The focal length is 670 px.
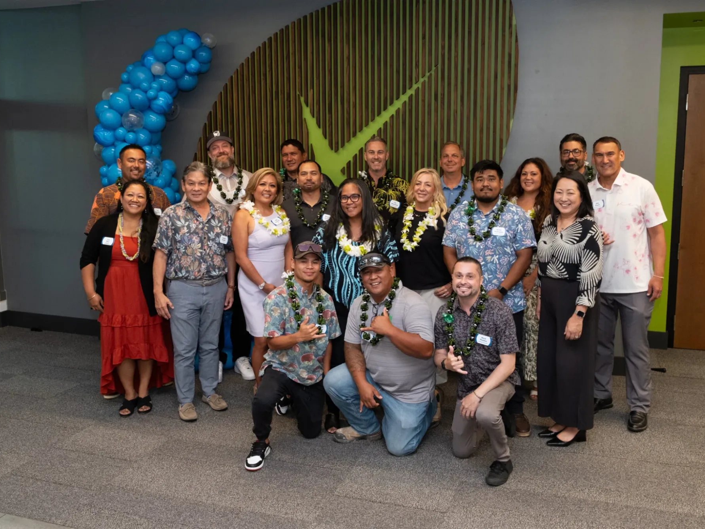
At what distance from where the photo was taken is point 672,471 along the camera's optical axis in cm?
343

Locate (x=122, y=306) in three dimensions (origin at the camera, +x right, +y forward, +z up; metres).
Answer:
(-1.45, 4.29, -0.26)

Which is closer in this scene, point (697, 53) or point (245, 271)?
point (245, 271)

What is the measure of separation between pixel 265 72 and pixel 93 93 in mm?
1659

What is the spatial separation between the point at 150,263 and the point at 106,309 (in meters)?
0.41

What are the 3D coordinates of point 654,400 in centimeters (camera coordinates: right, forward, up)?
(203, 449, -91)

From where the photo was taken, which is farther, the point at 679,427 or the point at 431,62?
the point at 431,62

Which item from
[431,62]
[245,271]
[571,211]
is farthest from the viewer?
[431,62]

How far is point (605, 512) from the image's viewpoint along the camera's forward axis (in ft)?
9.93

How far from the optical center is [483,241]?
155 inches

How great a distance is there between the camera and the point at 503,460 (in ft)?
11.1

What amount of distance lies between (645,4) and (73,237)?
5257 millimetres

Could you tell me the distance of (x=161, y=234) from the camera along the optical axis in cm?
409

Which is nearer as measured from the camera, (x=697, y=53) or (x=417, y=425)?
(x=417, y=425)

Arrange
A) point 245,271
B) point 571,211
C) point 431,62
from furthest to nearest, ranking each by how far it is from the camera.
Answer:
point 431,62
point 245,271
point 571,211

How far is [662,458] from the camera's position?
11.8 ft

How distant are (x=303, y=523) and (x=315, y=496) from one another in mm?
244

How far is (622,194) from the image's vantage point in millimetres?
3937

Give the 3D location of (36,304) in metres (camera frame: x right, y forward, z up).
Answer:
(-3.09, 6.66, -0.40)

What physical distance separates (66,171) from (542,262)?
4.65 metres

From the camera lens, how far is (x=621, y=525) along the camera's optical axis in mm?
2915

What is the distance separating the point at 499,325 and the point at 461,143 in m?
2.19

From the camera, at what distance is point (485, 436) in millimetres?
3913
